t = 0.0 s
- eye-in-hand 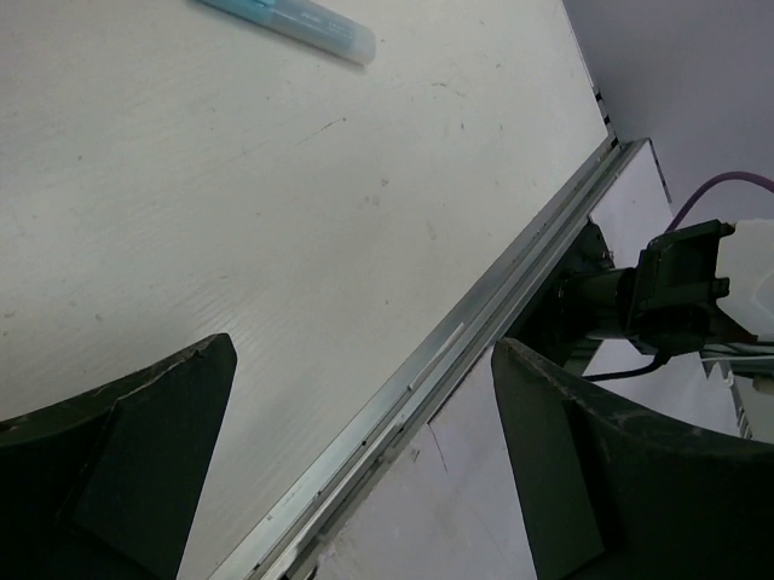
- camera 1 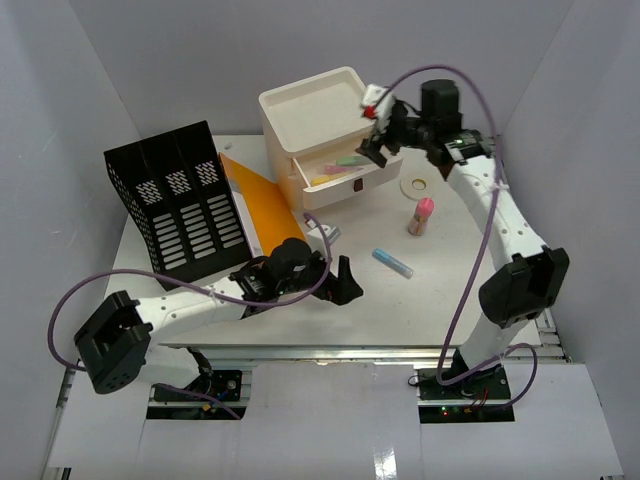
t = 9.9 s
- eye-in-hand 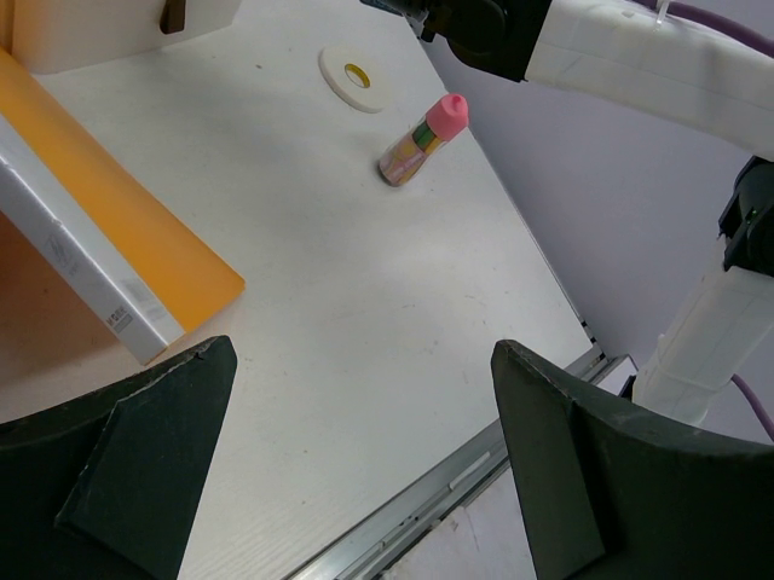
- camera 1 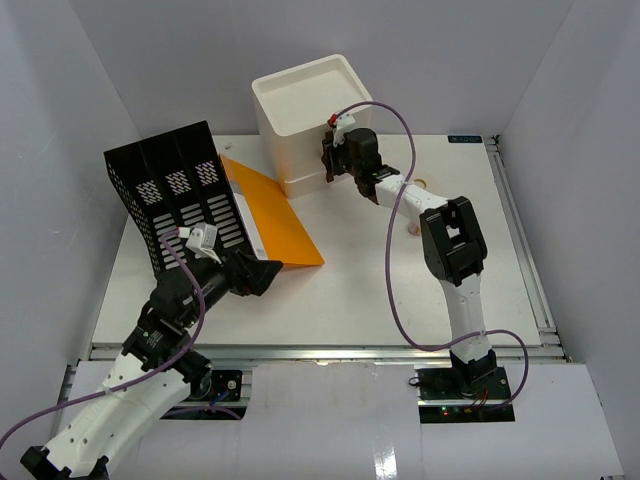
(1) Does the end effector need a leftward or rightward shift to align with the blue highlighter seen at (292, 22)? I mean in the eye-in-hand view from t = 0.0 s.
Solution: Left.
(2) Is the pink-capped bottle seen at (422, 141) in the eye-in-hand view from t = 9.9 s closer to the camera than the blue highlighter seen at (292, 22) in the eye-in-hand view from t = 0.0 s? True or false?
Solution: False.
